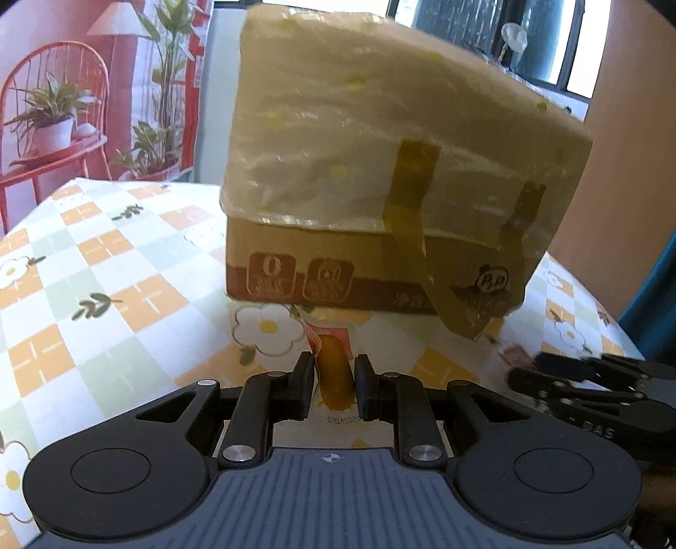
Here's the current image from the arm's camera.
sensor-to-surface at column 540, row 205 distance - 8.8 inches
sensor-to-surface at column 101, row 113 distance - 26.6 inches
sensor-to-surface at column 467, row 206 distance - 8.5 inches
